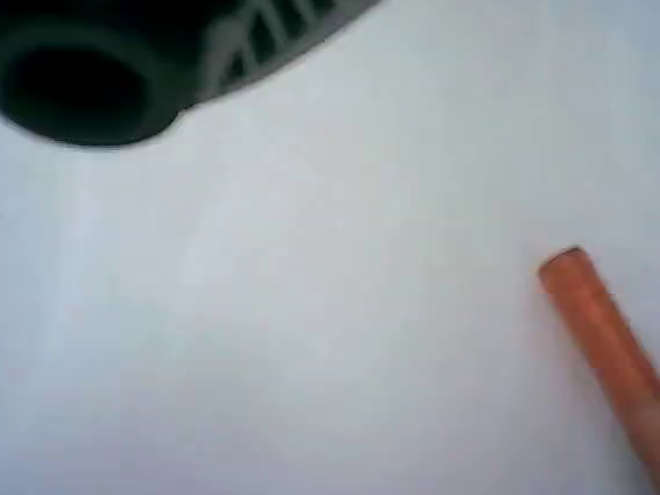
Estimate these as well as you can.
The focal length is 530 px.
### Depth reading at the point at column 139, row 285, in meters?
0.209 metres

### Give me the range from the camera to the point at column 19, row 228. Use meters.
0.204 metres

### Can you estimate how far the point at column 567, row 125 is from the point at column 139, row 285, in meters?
0.170 metres

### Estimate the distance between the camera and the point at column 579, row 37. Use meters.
0.178 metres

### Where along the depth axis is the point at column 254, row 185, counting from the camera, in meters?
0.196 metres

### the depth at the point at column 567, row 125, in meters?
0.186 metres

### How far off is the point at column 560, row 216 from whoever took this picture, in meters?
0.195 metres

